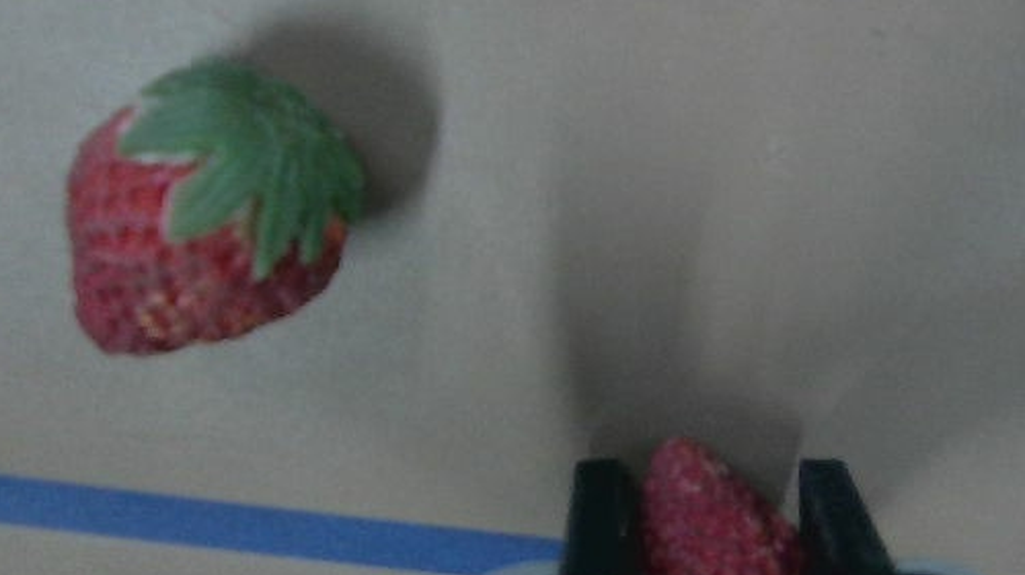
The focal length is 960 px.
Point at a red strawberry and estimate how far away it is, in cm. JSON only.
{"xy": [216, 189], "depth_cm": 10.4}
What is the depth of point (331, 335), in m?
0.14
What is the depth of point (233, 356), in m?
0.14
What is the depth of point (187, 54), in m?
0.13
